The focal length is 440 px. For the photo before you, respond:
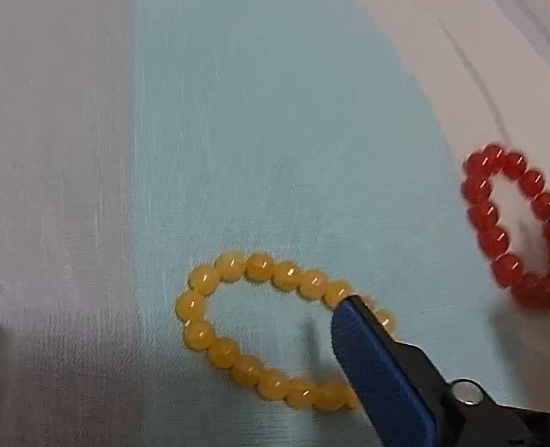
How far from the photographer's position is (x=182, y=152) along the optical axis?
0.170 m

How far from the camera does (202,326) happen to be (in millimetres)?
136

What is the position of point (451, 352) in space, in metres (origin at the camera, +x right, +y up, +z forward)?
(0.070, -0.049, 0.154)

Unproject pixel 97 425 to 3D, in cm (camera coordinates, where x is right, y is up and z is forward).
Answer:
(-5.1, -6.4, 11.6)

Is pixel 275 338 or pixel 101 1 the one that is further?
pixel 101 1

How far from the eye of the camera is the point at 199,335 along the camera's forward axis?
0.444 ft

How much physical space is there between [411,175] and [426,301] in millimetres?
58

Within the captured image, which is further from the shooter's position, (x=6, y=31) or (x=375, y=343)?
(x=6, y=31)

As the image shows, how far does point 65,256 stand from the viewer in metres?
0.139

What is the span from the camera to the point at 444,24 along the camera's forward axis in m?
0.267

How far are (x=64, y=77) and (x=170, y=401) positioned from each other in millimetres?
150

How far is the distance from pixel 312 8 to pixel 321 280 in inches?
6.75

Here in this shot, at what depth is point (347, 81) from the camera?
8.35 inches

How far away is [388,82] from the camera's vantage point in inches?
8.61

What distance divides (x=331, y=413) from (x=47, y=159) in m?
0.143

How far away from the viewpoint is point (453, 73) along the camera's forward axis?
0.238 m

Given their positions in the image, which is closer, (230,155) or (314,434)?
(314,434)
